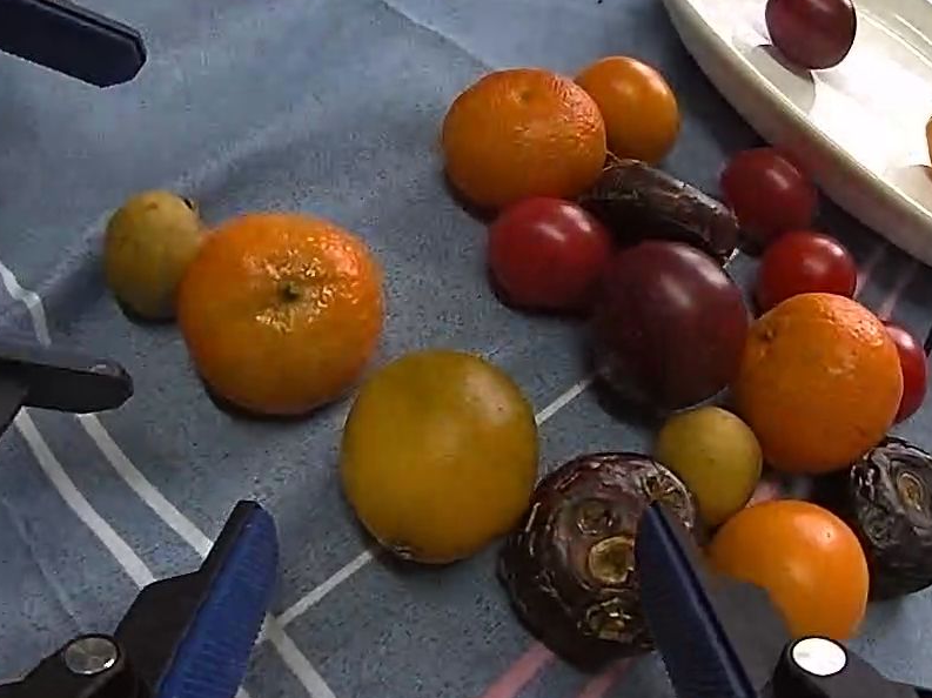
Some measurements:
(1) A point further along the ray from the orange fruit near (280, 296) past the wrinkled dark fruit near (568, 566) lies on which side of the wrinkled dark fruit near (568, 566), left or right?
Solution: right
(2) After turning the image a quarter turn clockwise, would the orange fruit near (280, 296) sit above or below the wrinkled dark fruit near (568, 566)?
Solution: above
